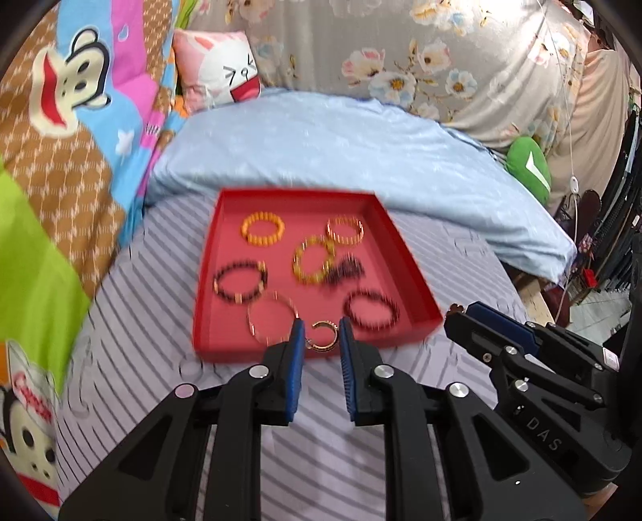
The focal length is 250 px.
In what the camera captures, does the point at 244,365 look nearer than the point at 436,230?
Yes

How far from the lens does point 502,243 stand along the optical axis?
1.613 ft

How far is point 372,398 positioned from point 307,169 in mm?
422

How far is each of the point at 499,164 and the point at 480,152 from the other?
0.432 feet

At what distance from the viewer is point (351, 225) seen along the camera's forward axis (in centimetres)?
38.8

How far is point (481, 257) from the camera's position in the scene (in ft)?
1.305

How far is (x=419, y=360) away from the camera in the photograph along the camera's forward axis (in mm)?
245

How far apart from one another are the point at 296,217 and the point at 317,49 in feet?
2.959

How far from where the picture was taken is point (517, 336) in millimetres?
113

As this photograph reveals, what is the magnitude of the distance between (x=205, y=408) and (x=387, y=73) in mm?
1221

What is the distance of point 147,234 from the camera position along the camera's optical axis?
31.1 centimetres

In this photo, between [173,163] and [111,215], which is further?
[173,163]

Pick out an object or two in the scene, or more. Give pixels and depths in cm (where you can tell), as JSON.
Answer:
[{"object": "red tray", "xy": [405, 256], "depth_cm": 29.9}, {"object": "light blue quilt", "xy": [341, 160], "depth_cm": 48.7}, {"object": "green cushion", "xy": [527, 168]}, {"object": "gold hoop earring", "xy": [323, 336]}, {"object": "pink cartoon pillow", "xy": [220, 76], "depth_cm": 60.6}]

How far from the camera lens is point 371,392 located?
7.1cm

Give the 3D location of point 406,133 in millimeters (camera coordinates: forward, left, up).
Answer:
(771, -311, 463)

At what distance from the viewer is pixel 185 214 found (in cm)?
35.2

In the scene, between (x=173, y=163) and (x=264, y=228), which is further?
(x=173, y=163)

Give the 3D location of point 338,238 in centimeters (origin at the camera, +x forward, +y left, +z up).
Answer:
(35.2, -2.6, 3.2)
